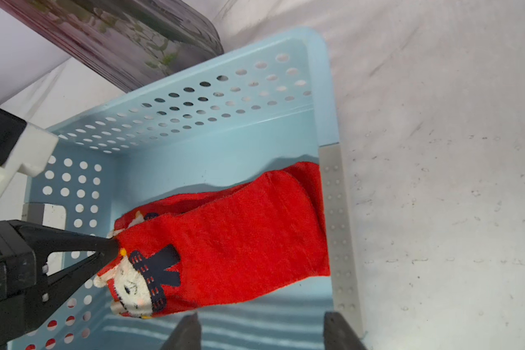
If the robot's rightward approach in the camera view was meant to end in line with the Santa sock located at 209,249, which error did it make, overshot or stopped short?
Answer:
Overshot.
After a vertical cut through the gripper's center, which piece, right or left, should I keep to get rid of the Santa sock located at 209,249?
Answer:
Right.
